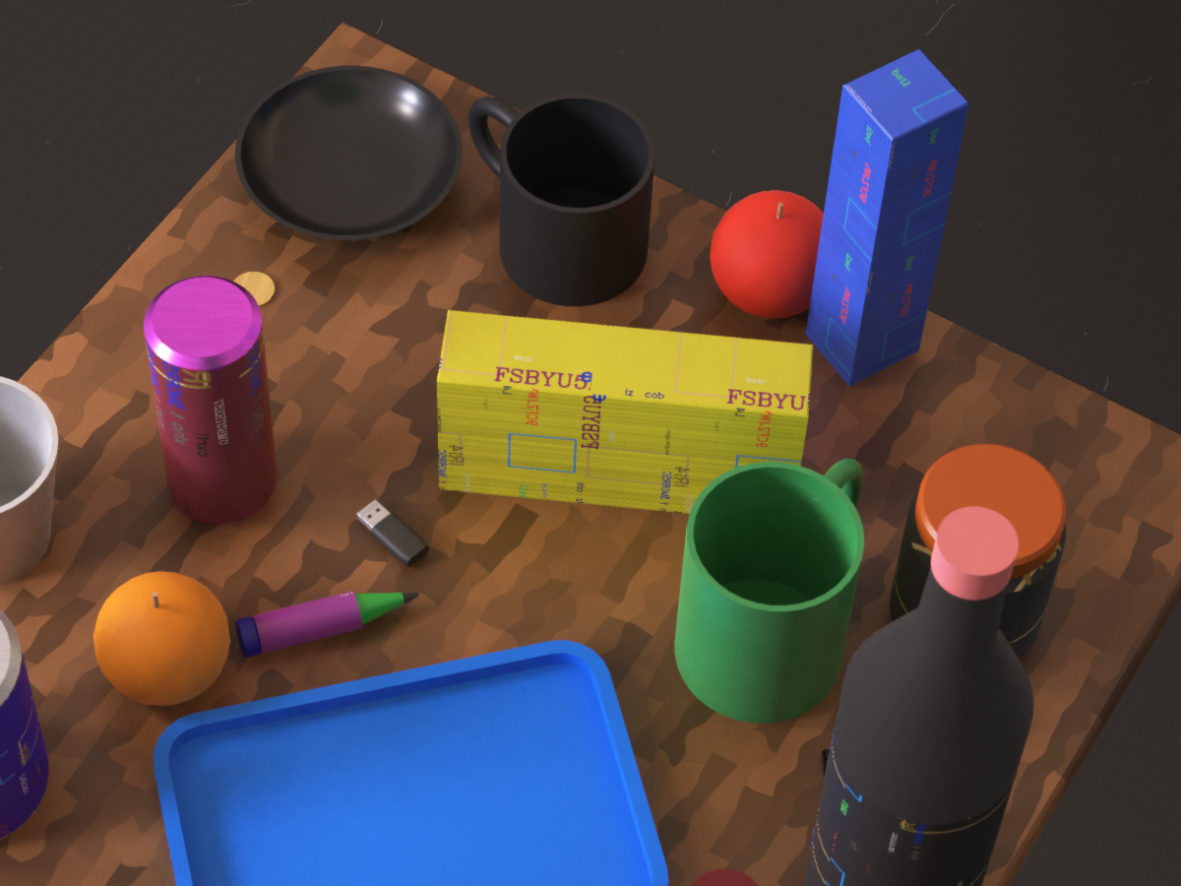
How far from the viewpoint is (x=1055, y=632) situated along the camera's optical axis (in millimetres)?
1440

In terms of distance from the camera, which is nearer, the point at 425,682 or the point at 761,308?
the point at 425,682

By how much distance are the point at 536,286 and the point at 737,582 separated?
0.645 feet

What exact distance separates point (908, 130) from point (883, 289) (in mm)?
118

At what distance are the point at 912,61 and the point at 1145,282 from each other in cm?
105.3

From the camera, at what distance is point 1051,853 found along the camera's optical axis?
2.110 meters

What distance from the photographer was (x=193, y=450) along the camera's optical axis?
1406mm

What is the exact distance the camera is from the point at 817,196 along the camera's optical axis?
7.995 feet

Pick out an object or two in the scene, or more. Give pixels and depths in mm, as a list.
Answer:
- box (885,215): 1407 mm
- can (212,398): 1370 mm

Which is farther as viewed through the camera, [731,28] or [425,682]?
[731,28]

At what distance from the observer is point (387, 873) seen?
4.444ft

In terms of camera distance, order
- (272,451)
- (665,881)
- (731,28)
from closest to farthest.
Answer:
(665,881)
(272,451)
(731,28)

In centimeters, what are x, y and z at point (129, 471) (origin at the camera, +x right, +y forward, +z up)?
(-22.4, 147.6, -1.4)

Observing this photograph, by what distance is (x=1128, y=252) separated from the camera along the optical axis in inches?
95.04

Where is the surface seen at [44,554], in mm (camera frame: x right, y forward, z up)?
(-260, 1448, -53)

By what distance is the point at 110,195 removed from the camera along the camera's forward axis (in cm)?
241.5

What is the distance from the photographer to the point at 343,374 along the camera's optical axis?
59.56 inches

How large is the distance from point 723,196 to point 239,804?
3.783 ft
